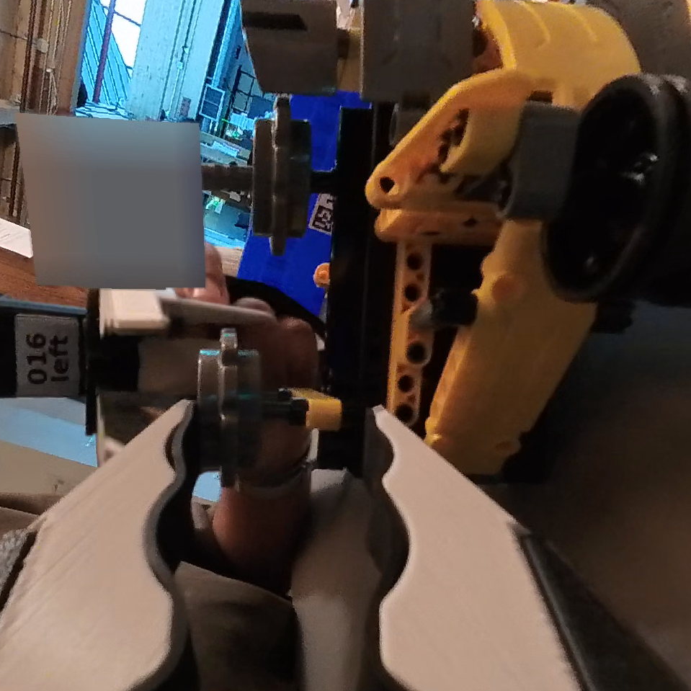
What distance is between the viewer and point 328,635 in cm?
29.3

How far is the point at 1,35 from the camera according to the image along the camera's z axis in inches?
205.51

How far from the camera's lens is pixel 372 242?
166mm

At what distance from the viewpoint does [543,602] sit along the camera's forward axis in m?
0.078

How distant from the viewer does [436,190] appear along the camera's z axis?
0.124m

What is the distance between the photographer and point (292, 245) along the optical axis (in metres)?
0.654

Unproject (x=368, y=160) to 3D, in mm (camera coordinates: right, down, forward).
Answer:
(4, -46, 171)

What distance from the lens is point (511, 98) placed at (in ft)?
0.348

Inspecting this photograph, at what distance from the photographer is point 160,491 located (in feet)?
0.314

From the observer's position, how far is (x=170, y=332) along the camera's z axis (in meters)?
0.180

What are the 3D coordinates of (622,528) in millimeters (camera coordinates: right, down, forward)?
(66, 46, 141)
